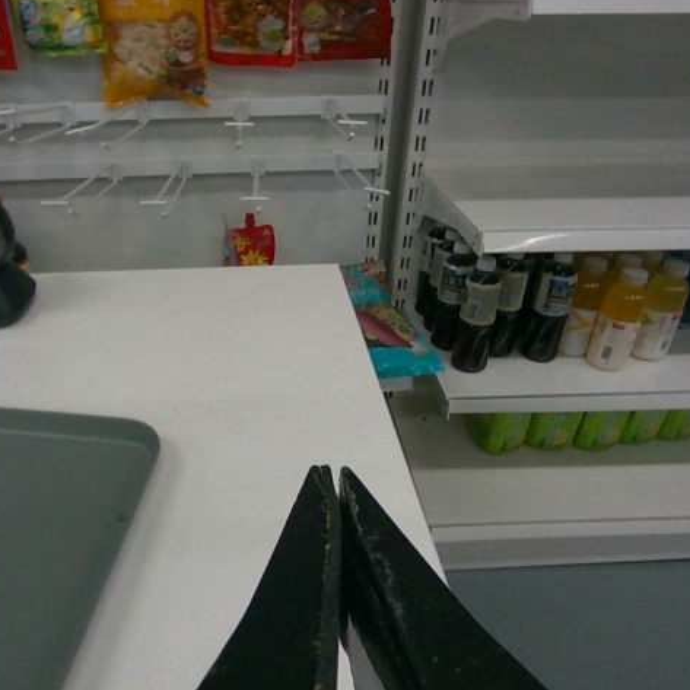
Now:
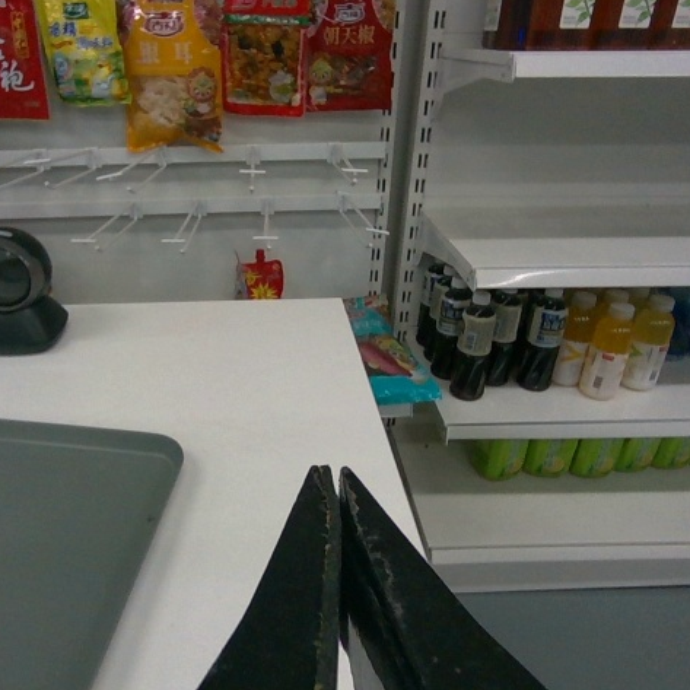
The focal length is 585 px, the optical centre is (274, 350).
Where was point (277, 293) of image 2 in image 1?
[269, 260]
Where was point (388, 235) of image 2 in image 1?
[387, 197]
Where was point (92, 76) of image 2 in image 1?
[62, 21]
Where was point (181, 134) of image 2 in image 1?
[162, 87]
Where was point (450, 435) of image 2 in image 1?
[451, 409]
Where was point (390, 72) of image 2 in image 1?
[389, 17]
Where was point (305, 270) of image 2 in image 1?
[298, 235]
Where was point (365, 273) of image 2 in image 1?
[361, 238]
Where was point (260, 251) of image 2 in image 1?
[250, 215]
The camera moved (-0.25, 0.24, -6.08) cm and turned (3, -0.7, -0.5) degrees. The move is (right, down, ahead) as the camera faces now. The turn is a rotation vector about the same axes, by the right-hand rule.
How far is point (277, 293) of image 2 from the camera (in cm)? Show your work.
In image 1: (269, 260)
Lens distortion: small
Without the rotation = (269, 260) rotated by (-3, 0.7, 0.5) degrees = (277, 291)
Shift in y = 291 - 293 = -2 px, too small to triangulate
Depth by eye ≈ 119.1 cm
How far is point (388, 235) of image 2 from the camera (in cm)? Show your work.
In image 1: (387, 197)
Lens distortion: small
Without the rotation = (387, 197) rotated by (-3, 0.7, 0.5) degrees = (394, 230)
Shift in x = 394 - 388 = 6 px, too small to triangulate
Depth by eye ≈ 119.8 cm
